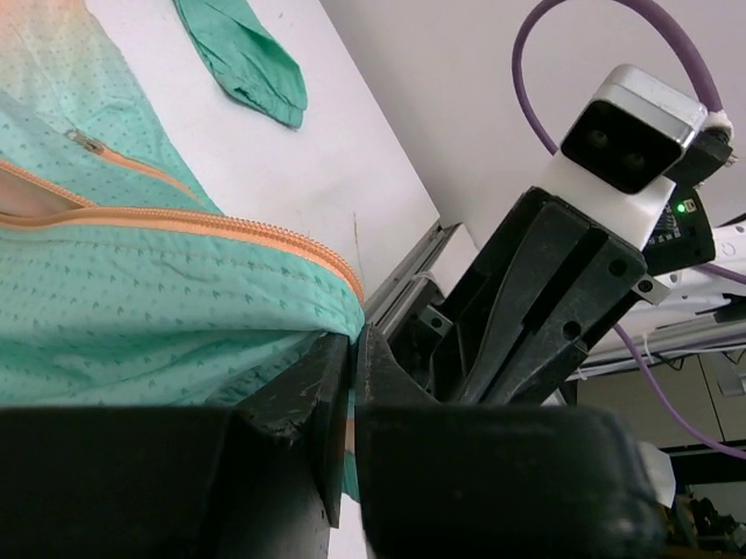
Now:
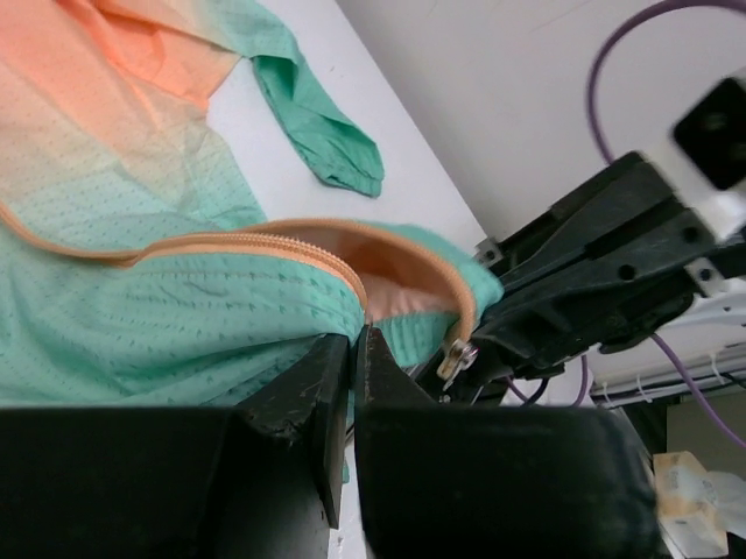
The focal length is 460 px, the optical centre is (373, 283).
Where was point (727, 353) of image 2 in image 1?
[658, 334]
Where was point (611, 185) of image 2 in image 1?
moved
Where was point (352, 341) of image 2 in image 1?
on the gripper
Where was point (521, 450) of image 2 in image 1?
on the gripper
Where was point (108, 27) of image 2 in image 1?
out of view
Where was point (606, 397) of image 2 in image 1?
hidden
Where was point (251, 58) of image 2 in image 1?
out of view
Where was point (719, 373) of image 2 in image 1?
[650, 352]
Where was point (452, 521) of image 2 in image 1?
on the gripper
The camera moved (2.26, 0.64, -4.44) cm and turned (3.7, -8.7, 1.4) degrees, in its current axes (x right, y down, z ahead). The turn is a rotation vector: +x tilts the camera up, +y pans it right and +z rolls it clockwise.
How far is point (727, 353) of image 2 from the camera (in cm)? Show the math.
Same point in image 1: (658, 334)
Lens distortion: small
Without the rotation = (658, 334) rotated by (-3.7, 8.7, -1.4) degrees = (771, 363)
Parallax in x = 771 − 727 = 44 px
Pixels from centre = 771 − 373 = 398 px
Depth = (focal length × move right − pixels from centre × move ahead) / parallax = (460 × 2.26 − 398 × (-4.44)) / 44 = (1039.6 − (-1767.12)) / 44 = 2806.72 / 44 = 63.8 cm
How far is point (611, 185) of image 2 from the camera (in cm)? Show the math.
Same point in image 1: it moved, so can't triangulate
Estimated depth ≈ 21.9 cm
